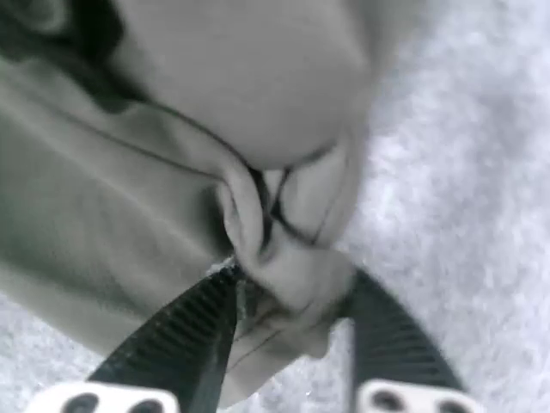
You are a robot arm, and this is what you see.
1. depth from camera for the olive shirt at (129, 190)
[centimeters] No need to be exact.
12 cm
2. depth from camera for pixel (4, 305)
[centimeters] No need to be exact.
14 cm
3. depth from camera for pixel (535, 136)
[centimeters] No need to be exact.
12 cm
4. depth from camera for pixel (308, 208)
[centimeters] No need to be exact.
12 cm
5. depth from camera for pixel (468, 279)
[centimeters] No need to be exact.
14 cm
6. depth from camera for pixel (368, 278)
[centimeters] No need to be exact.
12 cm
